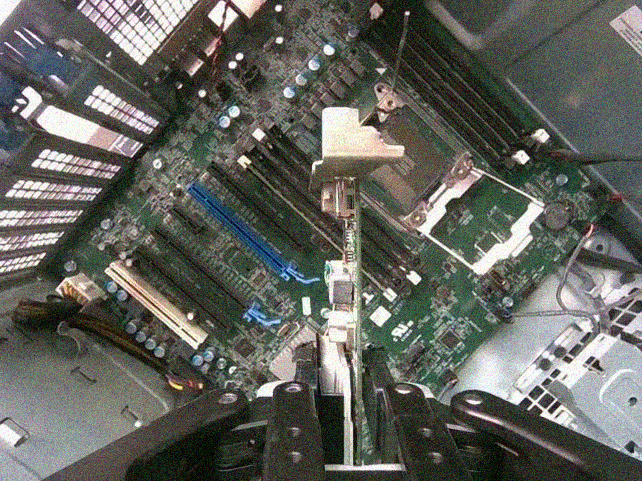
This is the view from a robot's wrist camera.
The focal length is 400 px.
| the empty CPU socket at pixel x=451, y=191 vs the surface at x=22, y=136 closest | the surface at x=22, y=136 |
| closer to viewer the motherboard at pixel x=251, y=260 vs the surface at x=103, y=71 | the surface at x=103, y=71 |
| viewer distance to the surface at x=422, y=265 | 27.8 centimetres |
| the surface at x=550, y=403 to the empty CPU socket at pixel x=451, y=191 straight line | 17.7 centimetres |
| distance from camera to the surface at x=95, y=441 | 20.8 centimetres |
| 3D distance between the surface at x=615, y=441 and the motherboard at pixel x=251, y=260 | 25.5 centimetres |
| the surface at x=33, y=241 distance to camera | 24.7 centimetres |
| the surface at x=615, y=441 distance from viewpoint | 22.9 centimetres |
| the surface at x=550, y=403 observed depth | 29.5 centimetres |
